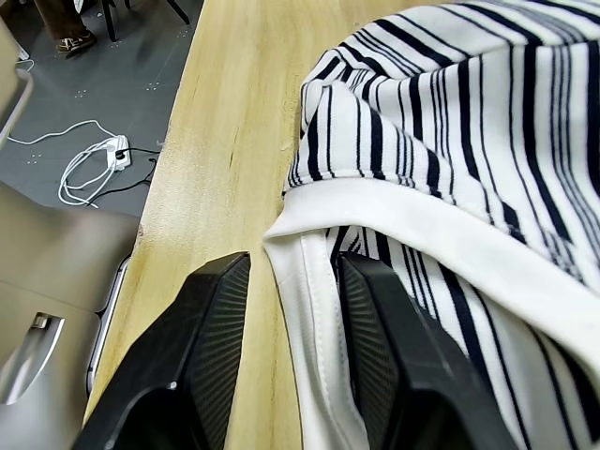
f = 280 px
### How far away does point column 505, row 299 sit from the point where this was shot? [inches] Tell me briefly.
3.2 inches or so.

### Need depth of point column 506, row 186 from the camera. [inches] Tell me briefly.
Estimated at 4.0 inches.

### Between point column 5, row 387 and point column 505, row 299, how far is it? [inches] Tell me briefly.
Around 5.7 inches, point to point.

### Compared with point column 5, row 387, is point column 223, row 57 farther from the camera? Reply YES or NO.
YES

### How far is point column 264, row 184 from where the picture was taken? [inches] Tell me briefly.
Somewhere near 5.2 inches.

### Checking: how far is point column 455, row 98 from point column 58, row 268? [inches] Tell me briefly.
Best guess: 6.5 inches.

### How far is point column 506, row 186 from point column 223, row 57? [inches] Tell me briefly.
Straight line: 7.2 inches.

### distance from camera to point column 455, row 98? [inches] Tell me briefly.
Roughly 4.6 inches from the viewpoint.

